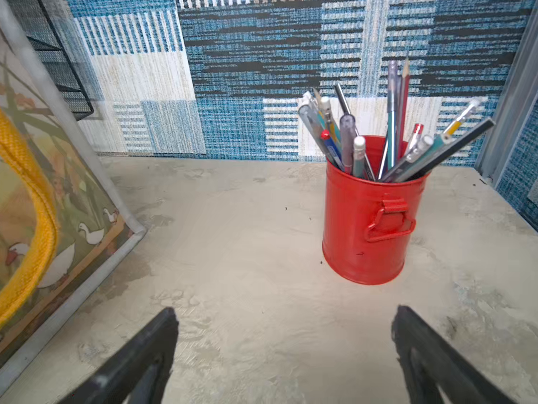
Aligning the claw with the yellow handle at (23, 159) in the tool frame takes 175 millimeters to the left and 32 millimeters up.
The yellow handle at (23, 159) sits 198 millimeters from the gripper's fingertips.
